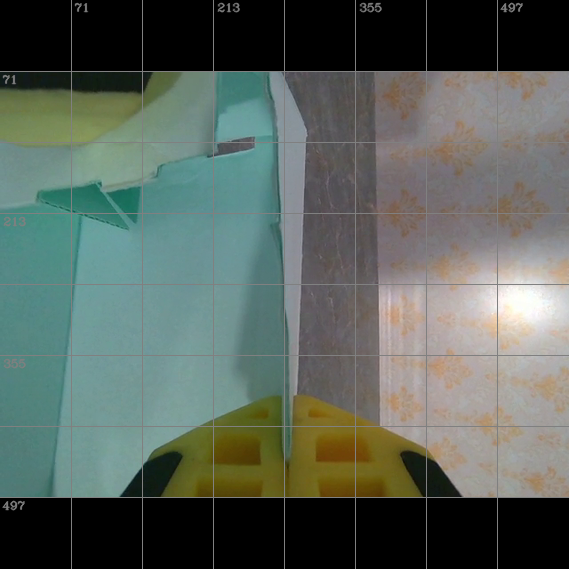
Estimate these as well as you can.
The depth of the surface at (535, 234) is 0.384 metres.
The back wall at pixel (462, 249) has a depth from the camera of 0.426 metres.
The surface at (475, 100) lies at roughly 0.379 metres from the camera.
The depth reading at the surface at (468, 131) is 0.390 metres.
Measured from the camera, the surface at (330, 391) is 0.380 metres away.
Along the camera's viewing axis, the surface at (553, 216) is 0.371 metres out.
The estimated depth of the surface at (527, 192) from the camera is 0.377 metres.
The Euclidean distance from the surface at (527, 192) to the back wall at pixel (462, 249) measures 0.089 metres.
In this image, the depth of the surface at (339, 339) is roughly 0.391 metres.
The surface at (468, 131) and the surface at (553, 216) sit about 0.131 metres from each other.
